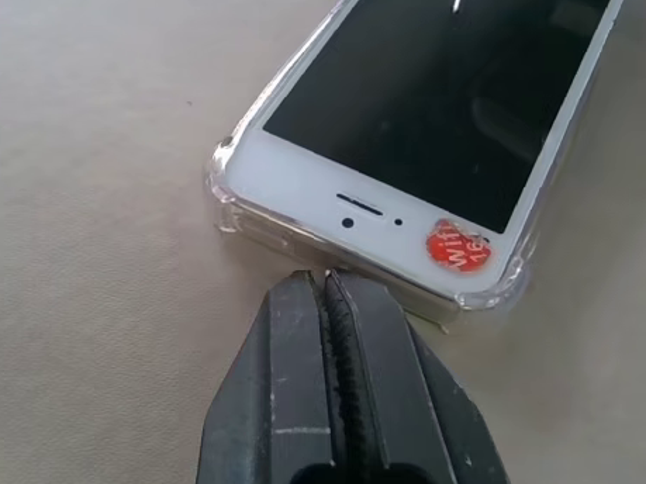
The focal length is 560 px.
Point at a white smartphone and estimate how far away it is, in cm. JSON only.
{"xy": [404, 138], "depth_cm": 10.8}
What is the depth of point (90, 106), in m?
0.12
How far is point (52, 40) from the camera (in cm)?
13.6
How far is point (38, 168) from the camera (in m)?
0.12
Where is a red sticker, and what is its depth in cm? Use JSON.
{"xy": [460, 251], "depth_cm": 9.3}
